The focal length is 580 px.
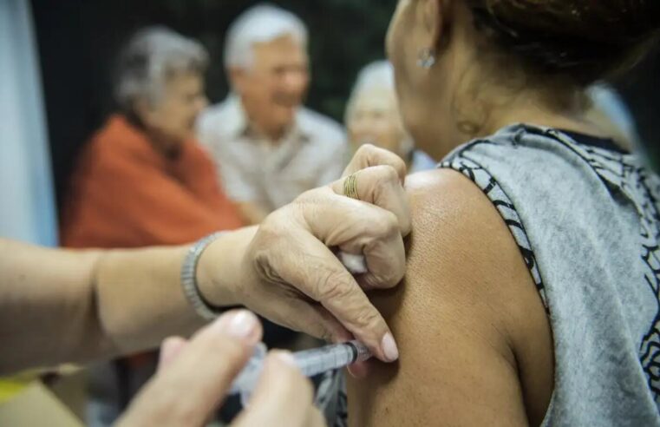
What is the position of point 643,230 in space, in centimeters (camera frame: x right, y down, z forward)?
(42, 2, 79)

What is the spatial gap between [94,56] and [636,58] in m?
2.09

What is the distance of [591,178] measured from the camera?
760 mm

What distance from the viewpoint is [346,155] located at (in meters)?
2.67

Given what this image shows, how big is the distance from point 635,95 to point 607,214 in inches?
114

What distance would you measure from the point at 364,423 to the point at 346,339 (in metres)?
0.11

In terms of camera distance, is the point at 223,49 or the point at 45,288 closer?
the point at 45,288

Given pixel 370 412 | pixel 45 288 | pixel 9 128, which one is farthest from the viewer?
pixel 9 128

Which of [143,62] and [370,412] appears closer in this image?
[370,412]

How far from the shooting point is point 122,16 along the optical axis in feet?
7.88

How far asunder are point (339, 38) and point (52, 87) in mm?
1249

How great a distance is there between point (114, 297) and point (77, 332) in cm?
10

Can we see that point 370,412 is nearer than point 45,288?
Yes

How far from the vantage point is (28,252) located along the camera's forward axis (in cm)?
107

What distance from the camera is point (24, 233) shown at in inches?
94.7

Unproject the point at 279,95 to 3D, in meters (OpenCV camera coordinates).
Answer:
(-0.23, -0.55, 2.71)

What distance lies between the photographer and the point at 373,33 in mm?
2643

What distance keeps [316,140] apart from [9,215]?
51.6 inches

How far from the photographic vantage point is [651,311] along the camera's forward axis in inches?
29.0

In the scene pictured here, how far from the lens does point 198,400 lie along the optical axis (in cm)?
44

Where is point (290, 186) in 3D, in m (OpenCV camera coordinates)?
(-0.17, -0.12, 2.55)

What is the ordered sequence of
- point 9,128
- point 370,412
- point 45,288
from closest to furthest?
point 370,412 < point 45,288 < point 9,128

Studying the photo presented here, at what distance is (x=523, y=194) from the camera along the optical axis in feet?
2.33
